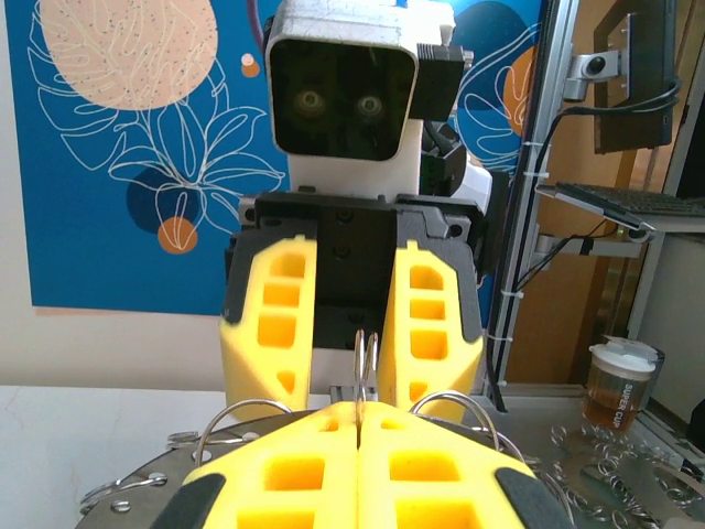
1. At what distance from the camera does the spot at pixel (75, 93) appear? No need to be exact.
625 mm.
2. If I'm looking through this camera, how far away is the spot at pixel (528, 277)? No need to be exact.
Somewhere near 743 mm.
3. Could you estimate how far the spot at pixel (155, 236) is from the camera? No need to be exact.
About 689 mm from the camera.
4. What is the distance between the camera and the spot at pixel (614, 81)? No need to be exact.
682 mm from the camera.
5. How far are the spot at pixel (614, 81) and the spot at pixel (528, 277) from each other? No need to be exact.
339 mm or so.
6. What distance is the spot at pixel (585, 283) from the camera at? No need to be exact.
Around 1022 mm.
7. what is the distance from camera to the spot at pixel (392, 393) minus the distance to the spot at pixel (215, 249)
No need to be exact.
Roughly -582 mm.
